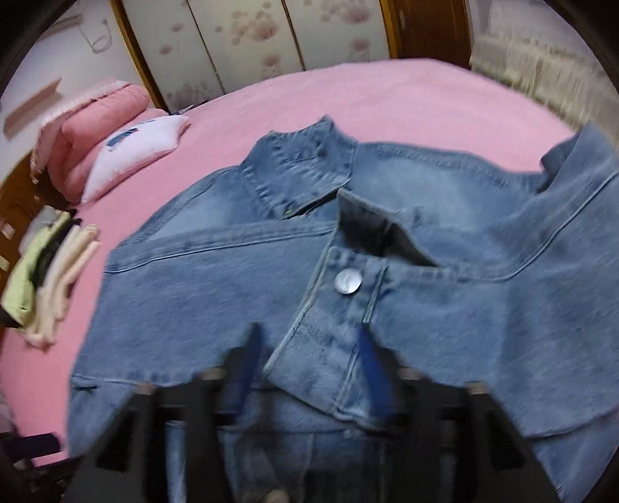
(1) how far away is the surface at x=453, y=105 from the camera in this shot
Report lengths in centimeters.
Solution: 32.9 centimeters
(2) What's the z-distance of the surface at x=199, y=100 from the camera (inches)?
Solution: 62.8 inches
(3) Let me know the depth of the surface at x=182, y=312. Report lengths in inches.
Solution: 6.7 inches
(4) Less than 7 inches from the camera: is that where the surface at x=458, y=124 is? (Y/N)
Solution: N
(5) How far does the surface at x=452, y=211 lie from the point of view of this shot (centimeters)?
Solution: 17.2 centimeters
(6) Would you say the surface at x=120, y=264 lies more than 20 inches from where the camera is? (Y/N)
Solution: N
